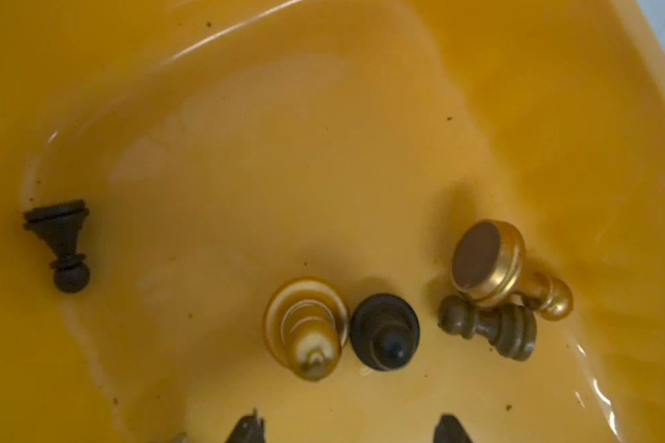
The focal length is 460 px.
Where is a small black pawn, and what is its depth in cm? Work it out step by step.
Pixel: (53, 220)
Endpoints: (53, 205), (70, 293)
Size in pixels = sqrt((70 - 53)**2 + (293 - 205)**2) = 90 px
Real size ~ 2.2 cm
Distance = focal length * real size / size in pixels = 460 * 2.2 / 90 = 11.2 cm
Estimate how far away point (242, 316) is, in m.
0.133
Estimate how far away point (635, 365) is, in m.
0.139
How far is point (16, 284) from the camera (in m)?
0.115
